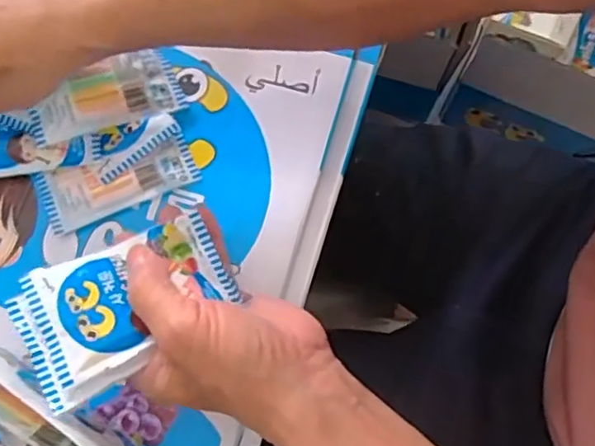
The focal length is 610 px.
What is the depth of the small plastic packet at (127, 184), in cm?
41.4
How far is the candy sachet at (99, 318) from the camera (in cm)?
33.0
